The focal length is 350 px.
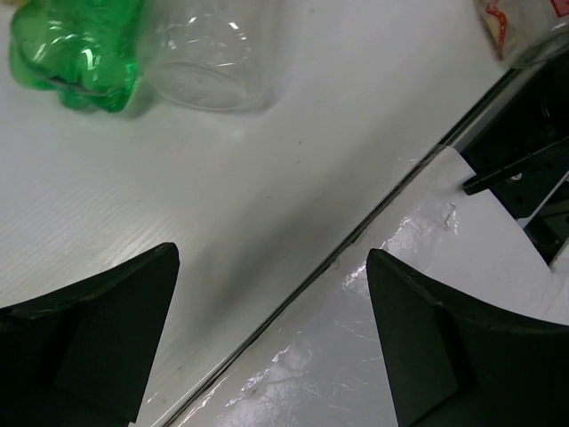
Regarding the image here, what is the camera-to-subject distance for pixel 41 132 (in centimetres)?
21.3

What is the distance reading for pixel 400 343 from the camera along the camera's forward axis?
0.353 ft

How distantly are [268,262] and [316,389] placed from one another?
8.7cm

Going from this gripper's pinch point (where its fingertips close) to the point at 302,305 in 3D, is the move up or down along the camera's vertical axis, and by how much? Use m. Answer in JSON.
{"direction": "down", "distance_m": 0.041}

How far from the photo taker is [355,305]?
23.4 cm

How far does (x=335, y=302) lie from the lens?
23.3cm

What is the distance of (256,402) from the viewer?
216 mm

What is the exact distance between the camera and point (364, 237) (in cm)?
24.1

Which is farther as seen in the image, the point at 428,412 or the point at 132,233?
the point at 132,233

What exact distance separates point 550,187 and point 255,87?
0.24m

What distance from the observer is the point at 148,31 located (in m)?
0.18

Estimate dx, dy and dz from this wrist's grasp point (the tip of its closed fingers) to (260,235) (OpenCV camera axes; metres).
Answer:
(-0.010, -0.004, 0.082)

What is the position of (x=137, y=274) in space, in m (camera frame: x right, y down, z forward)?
(-0.047, 0.018, 0.111)

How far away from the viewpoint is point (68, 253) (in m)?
0.21

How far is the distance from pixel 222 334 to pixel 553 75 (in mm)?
318

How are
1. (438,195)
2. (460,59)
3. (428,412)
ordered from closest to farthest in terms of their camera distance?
(428,412), (438,195), (460,59)

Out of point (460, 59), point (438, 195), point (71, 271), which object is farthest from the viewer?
point (460, 59)

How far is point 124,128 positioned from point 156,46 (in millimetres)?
67

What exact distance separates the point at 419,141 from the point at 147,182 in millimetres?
196

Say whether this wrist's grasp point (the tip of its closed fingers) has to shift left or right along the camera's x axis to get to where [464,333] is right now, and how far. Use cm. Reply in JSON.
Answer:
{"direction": "right", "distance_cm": 4.3}

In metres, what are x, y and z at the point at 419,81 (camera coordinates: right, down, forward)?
(0.104, -0.104, 0.267)

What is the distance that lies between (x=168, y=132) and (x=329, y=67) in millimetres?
124

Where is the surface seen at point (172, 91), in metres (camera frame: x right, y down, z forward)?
(-0.068, -0.076, 0.211)

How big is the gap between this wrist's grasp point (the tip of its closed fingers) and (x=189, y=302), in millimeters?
94

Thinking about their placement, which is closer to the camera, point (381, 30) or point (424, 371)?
point (424, 371)

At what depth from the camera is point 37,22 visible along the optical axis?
173 millimetres

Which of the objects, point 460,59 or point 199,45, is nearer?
point 199,45
